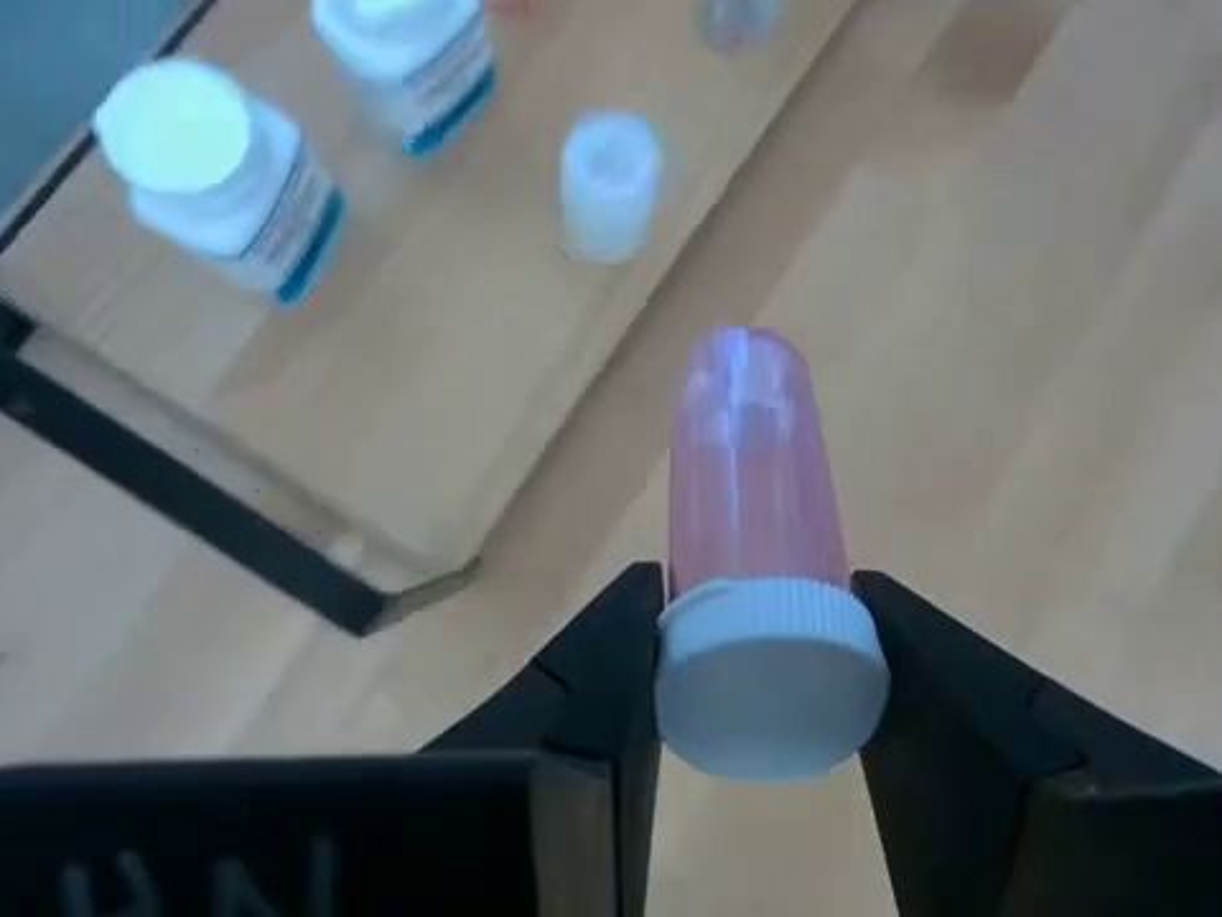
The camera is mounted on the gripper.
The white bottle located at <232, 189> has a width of 5.2cm.
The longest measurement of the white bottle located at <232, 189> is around 8.2cm.
